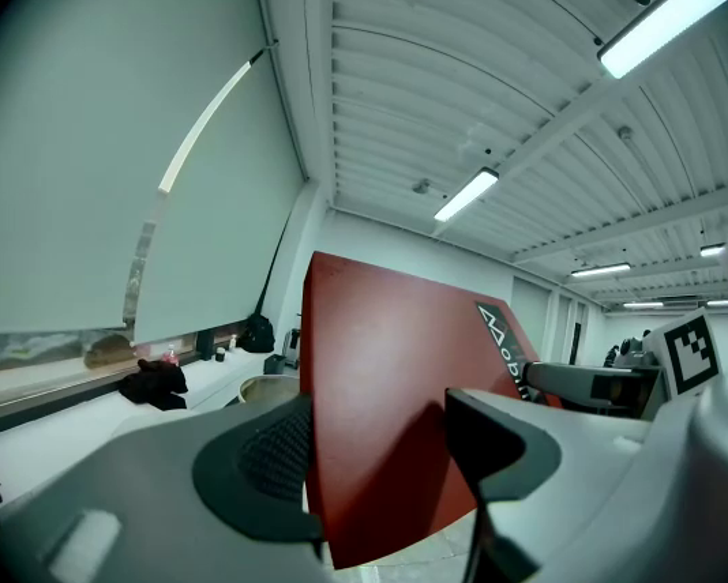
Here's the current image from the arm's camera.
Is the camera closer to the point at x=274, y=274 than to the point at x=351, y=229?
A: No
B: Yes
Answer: B: Yes
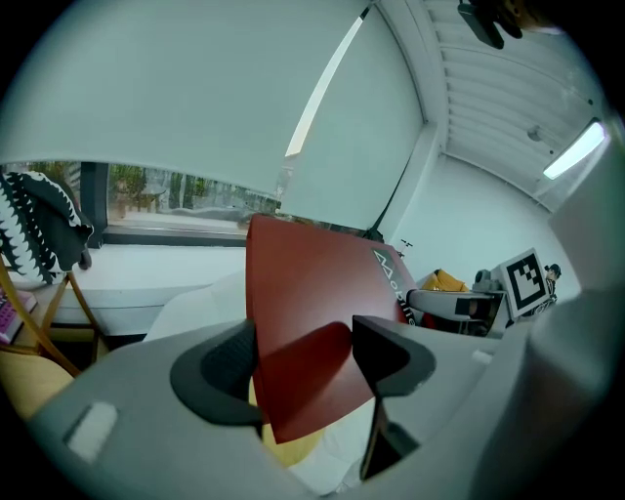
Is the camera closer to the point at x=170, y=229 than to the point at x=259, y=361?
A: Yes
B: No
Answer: B: No
